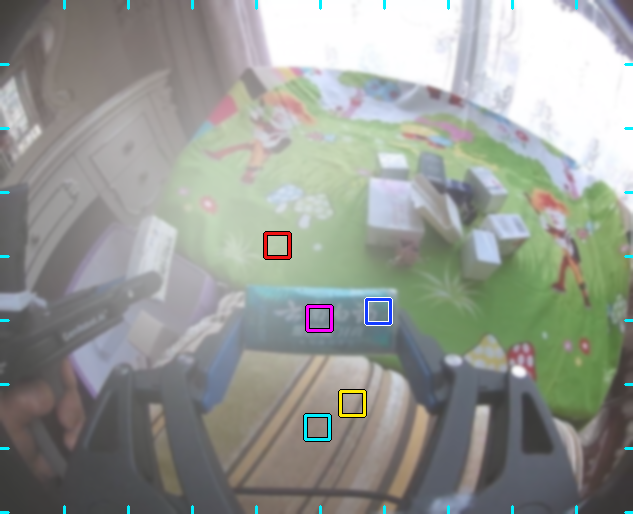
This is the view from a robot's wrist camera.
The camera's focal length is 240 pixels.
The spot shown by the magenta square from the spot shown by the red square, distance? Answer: 19.8cm
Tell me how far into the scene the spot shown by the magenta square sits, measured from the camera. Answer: 9.8cm
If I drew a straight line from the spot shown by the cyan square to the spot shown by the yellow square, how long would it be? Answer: 3.1cm
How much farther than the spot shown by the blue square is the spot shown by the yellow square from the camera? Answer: 4.2cm
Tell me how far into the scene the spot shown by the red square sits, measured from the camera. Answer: 28.7cm
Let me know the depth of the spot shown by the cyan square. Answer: 12.2cm
